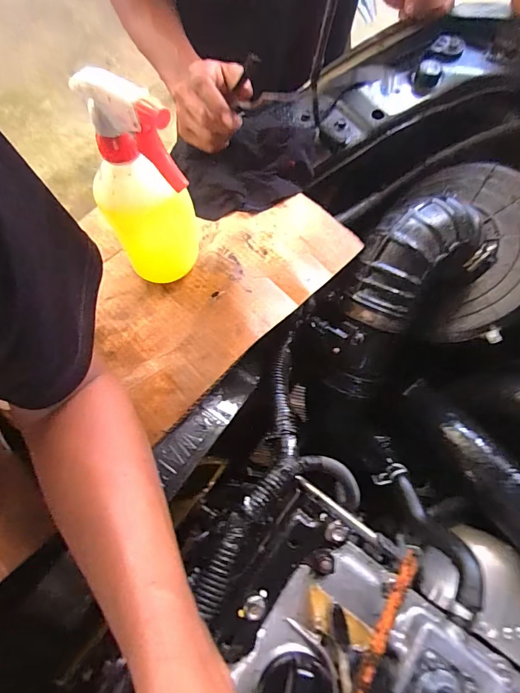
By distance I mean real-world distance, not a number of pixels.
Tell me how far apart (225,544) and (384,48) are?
648mm

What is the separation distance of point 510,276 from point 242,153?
336 mm

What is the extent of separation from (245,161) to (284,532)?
1.290 ft

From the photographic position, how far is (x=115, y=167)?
31.4 cm

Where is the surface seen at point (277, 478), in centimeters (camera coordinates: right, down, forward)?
(1.6, 11.7, 37.1)

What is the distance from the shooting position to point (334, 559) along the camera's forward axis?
1.185 feet

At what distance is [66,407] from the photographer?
1.010 feet

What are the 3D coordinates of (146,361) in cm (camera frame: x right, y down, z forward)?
(-11.2, 1.4, 41.3)

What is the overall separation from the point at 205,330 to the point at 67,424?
154mm

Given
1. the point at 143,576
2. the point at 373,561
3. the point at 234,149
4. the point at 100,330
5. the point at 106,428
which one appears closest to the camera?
the point at 143,576

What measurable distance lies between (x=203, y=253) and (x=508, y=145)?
41.3 centimetres

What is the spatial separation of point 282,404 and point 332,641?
0.643ft

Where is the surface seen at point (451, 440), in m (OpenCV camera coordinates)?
(0.211, 0.103, 0.453)

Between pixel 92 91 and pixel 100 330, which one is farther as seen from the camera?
pixel 100 330

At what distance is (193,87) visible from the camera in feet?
1.312

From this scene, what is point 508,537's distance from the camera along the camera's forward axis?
40.9 cm

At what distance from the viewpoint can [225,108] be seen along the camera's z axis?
38.1 cm

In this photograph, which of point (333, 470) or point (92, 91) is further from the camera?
point (333, 470)

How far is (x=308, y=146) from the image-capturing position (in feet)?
1.522

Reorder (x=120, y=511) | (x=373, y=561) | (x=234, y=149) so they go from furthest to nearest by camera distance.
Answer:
(x=234, y=149) → (x=373, y=561) → (x=120, y=511)

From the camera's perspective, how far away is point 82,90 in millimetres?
270

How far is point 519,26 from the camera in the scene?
0.489 metres

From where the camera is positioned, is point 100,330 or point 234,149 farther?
point 234,149
